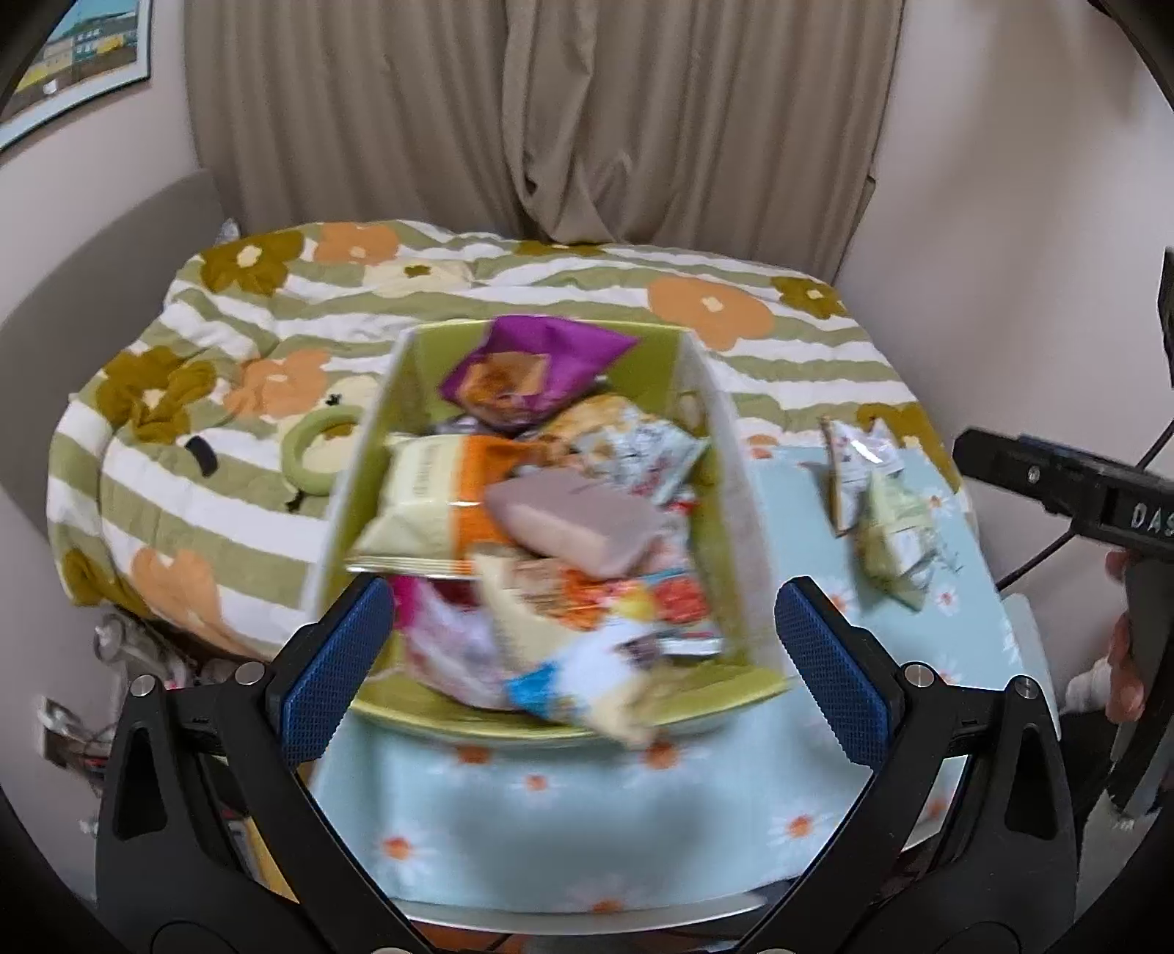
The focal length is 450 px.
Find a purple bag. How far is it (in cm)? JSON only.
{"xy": [533, 364], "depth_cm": 32.3}
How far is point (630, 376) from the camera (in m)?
0.432
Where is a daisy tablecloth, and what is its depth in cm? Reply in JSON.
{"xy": [588, 808], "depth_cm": 24.3}
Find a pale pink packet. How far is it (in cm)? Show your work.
Position in the image: (580, 518)
Edges: (493, 485), (651, 551)
Apparent size = sqrt((651 - 493)^2 + (551 - 485)^2) = 171 px
Actual size ≈ 10.3 cm
Depth = focal length * actual size / apparent size = 450 * 10.3 / 171 = 27.1 cm
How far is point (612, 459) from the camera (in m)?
0.298
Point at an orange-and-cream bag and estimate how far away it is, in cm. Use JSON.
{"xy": [434, 507], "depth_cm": 24.8}
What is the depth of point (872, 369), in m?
0.937
